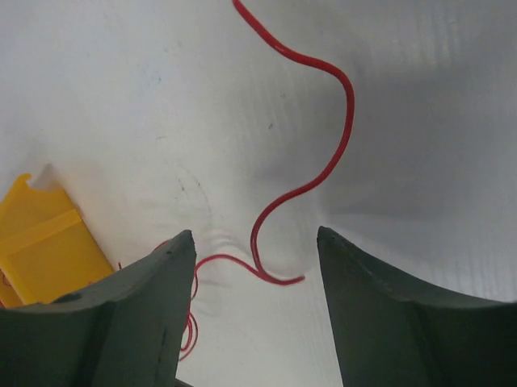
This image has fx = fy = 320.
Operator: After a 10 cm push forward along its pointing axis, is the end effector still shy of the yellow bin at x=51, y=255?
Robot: No
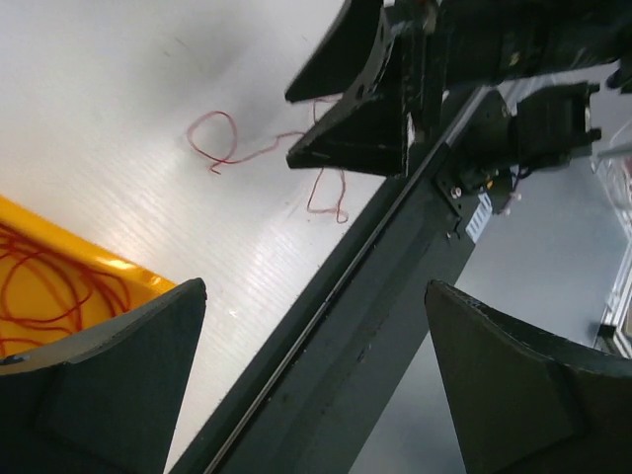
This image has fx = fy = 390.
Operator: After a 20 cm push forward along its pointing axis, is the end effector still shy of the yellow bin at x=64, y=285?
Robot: No
